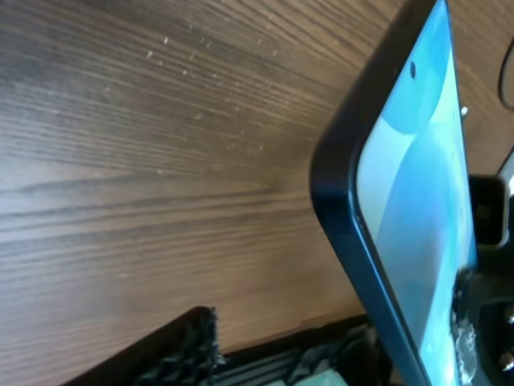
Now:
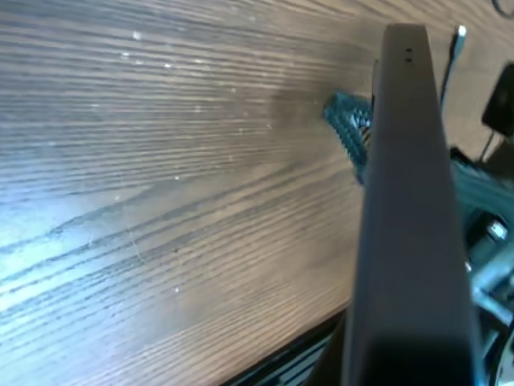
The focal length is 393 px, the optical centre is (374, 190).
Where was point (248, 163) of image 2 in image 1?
[231, 176]
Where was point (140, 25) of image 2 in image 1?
[171, 33]
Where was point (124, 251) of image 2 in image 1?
[86, 225]
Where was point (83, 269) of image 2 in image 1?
[40, 232]
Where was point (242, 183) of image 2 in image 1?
[219, 193]
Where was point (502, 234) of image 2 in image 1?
hidden
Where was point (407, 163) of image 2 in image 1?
moved
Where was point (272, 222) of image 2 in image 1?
[236, 236]
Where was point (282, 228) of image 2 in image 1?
[244, 244]
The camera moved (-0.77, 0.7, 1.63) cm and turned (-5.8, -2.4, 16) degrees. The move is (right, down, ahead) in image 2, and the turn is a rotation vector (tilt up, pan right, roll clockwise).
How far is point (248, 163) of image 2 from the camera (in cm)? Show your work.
Match in image 1: (231, 176)
Lens distortion: small
Without the rotation = (231, 176) rotated by (5.8, 2.4, -16) degrees = (245, 174)
Disparity in y = 174 - 163 = 11 px
Pixels from centre = 174 - 190 = -16 px
Depth = (focal length * move down - pixels from centre * move ahead) / disparity = (393 * 0.7 - (-16) * 1.63) / 11 = (275.1 - (-26.08)) / 11 = 301.18 / 11 = 27.4 cm
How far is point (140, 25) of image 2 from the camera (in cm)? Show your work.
Match in image 1: (171, 33)
Lens distortion: small
Without the rotation = (171, 33) rotated by (5.8, 2.4, -16) degrees = (143, 52)
Disparity in y = 52 - 25 = 27 px
Pixels from centre = 52 - 190 = -138 px
Depth = (focal length * move down - pixels from centre * move ahead) / disparity = (393 * 0.7 - (-138) * 1.63) / 27 = (275.1 - (-224.94)) / 27 = 500.04 / 27 = 18.5 cm
